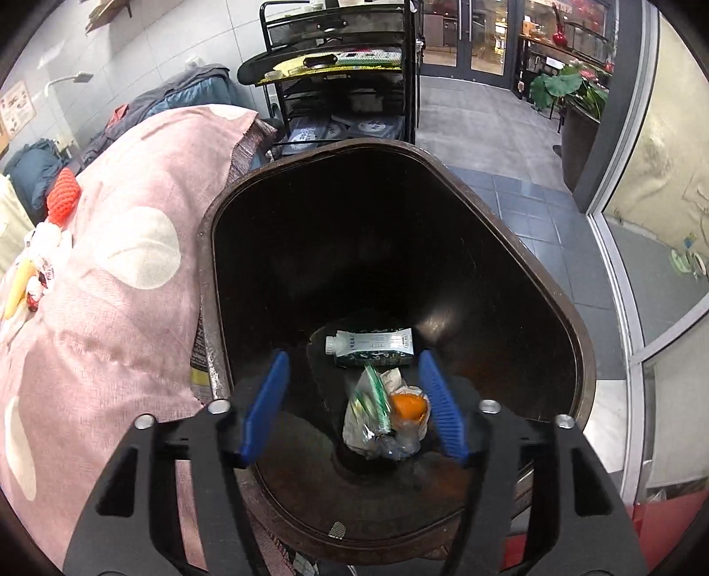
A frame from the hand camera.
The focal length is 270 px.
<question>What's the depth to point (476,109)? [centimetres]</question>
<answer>213.5cm</answer>
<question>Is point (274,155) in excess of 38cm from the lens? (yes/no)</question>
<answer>Yes</answer>
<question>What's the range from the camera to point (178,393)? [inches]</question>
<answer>4.4in</answer>
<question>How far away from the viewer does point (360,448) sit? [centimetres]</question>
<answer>31.9cm</answer>
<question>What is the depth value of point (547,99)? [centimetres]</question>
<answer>107.9cm</answer>
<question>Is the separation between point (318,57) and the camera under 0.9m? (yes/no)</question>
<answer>Yes</answer>
